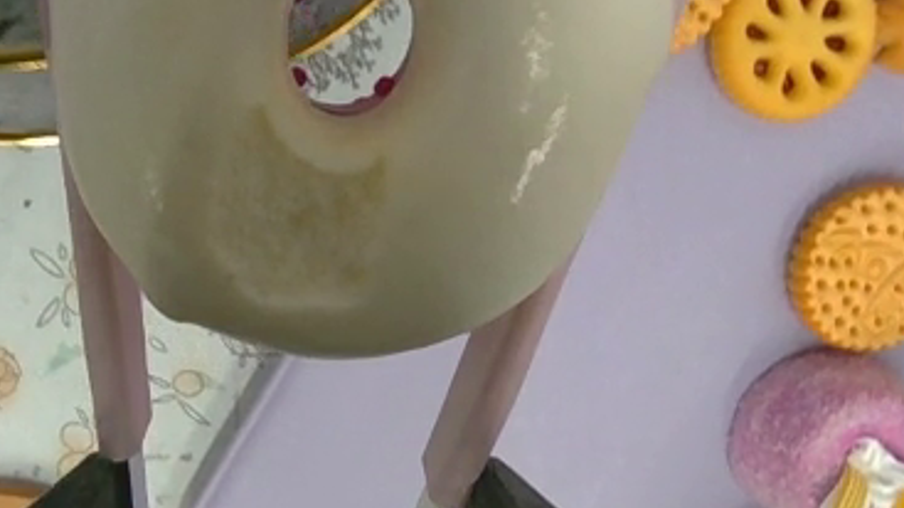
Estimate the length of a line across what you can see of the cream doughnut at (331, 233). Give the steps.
True size ≈ 6.0 cm
Edge pixels: (52, 46), (666, 46)
Size in the image = 666 - 52 = 614 px
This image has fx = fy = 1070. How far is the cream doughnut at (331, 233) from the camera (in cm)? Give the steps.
Depth = focal length · true size / size in the image = 1070 · 6.0 / 614 = 10.5 cm
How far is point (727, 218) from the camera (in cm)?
30.5
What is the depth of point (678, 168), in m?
0.299
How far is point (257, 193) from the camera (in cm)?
10.6
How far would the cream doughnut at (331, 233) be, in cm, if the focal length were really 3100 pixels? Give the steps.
Depth = focal length · true size / size in the image = 3100 · 6.0 / 614 = 30.3 cm
